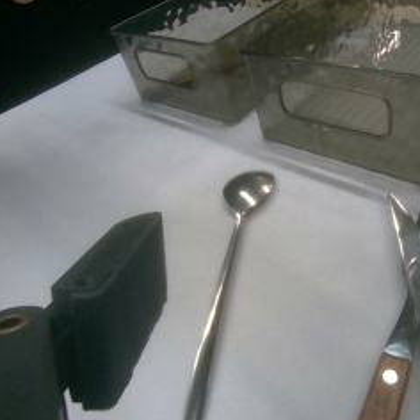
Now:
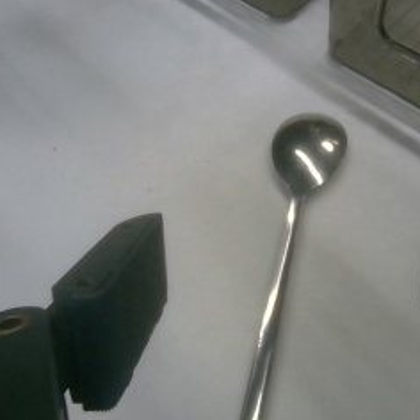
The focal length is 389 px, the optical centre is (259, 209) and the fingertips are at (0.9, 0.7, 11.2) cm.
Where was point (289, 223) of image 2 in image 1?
[234, 230]
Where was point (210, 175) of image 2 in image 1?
[181, 214]
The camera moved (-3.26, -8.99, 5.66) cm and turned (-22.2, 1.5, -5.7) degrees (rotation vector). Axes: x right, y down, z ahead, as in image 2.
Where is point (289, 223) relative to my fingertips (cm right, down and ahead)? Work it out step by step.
Same point in image 1: (234, 230)
Lens distortion: small
Corrected for the turn = (234, 230) rotated by (22.2, -1.5, 5.7) degrees = (228, 71)
Shift in y = 71 − 223 = -152 px
Pixels from centre = 71 − 209 = -138 px
Depth = (focal length × move down − pixels from centre × move ahead) / shift = (389 × (-8.99) − (-138) × 5.66) / (-152) = (-3497.11 − (-781.08)) / (-152) = -2716.03 / (-152) = 17.9 cm
Right of the camera = (x − centre x) × depth / focal length = (289 − 259) × 17.9 / 389 = 1.4 cm
Down from the camera = (y − centre y) × depth / focal length = (223 − 209) × 17.9 / 389 = 0.6 cm
From the fingertips = (right, down, depth) − fingertips = (1.4, 0.6, 17.9) − (0.9, 0.7, 11.2) = (0.5, -0.1, 6.7) cm
Between the fingers? no
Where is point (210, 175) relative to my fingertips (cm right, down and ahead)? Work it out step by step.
Same point in image 1: (181, 214)
Lens distortion: small
Corrected for the turn = (181, 214) rotated by (22.2, -1.5, 5.7) degrees = (172, 46)
Shift in y = 46 − 175 = -129 px
Pixels from centre = 46 − 209 = -163 px
Depth = (focal length × move down − pixels from centre × move ahead) / shift = (389 × (-8.99) − (-163) × 5.66) / (-129) = (-3497.11 − (-922.58)) / (-129) = -2574.53 / (-129) = 20.0 cm
Right of the camera = (x − centre x) × depth / focal length = (210 − 259) × 20.0 / 389 = -2.5 cm
Down from the camera = (y − centre y) × depth / focal length = (175 − 209) × 20.0 / 389 = -1.7 cm
From the fingertips = (right, down, depth) − fingertips = (-2.5, -1.7, 20.0) − (0.9, 0.7, 11.2) = (-3.4, -2.4, 8.8) cm
Between the fingers? no
